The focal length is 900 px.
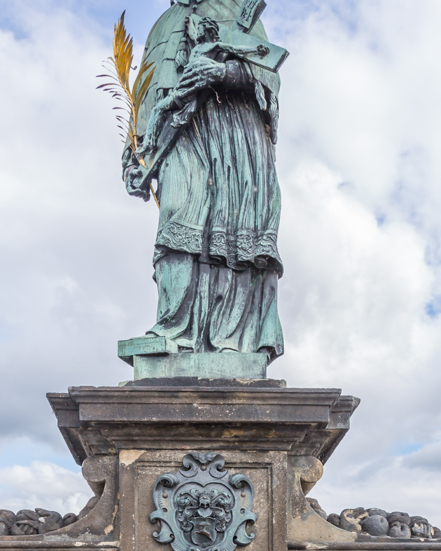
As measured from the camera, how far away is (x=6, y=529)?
633cm

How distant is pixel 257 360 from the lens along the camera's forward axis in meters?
6.72

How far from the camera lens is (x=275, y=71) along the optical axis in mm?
7505

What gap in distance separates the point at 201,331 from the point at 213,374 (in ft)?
1.47

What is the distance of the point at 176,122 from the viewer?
7347 millimetres

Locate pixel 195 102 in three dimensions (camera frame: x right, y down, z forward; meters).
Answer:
(-0.20, -1.39, 7.40)

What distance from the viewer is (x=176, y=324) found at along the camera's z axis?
22.9 feet

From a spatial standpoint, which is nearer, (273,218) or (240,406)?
(240,406)

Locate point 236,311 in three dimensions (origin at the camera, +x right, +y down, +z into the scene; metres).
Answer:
(0.13, 0.28, 7.04)

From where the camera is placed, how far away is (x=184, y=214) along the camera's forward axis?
7.19m

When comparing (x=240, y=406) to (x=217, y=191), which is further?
(x=217, y=191)

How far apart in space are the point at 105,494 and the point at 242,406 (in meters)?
1.19

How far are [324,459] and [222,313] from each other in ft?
5.13

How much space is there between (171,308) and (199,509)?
164cm

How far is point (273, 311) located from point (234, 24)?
2.40 m

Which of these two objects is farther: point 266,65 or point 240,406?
point 266,65

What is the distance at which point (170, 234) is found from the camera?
7.11 m

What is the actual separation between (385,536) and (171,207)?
302 cm

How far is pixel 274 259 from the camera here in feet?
23.4

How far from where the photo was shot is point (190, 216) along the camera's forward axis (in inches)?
283

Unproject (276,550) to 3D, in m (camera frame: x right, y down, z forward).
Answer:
(0.39, 1.90, 6.07)
